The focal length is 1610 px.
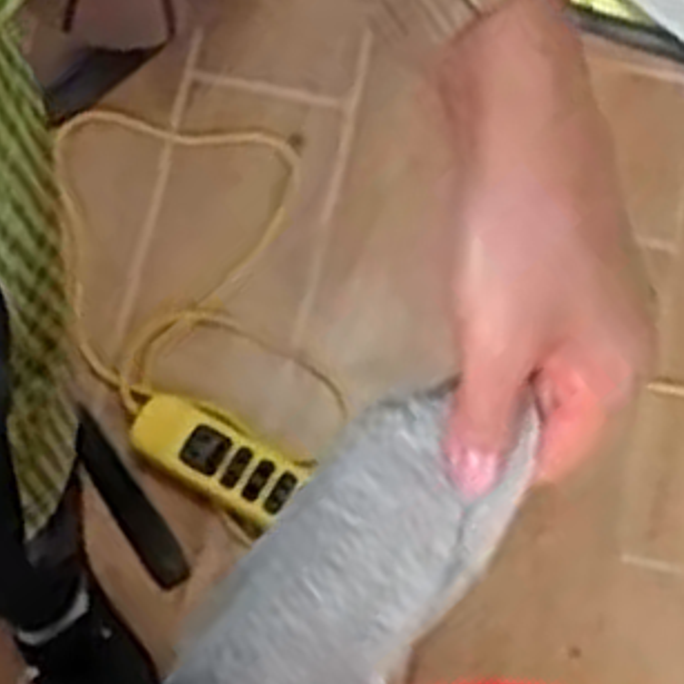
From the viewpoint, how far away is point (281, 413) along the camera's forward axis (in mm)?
1369

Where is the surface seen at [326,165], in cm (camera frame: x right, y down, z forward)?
(-1.5, -15.3, 144.6)

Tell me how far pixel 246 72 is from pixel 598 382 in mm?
1008

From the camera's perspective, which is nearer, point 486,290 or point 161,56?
point 486,290

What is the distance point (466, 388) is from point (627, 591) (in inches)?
36.95

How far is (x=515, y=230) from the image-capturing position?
1.507 ft

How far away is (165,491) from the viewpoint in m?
1.331

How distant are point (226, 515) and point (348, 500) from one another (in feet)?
2.728

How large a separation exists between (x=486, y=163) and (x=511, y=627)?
96.2 cm

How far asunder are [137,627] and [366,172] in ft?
1.525

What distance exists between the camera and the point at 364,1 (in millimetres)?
457

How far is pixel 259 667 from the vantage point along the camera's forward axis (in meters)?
0.494

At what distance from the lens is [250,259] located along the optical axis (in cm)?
141.2

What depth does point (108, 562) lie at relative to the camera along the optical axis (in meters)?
1.322

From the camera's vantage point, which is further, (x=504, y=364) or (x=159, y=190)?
(x=159, y=190)

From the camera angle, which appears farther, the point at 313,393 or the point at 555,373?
the point at 313,393

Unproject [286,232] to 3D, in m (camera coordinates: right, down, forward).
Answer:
(-0.049, -0.094, 1.421)

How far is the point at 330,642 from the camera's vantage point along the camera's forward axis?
0.491 meters

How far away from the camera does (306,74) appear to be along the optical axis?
145.7 cm

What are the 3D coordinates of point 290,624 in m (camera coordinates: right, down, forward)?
(-0.016, 0.088, 0.494)

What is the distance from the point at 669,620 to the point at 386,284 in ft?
1.280
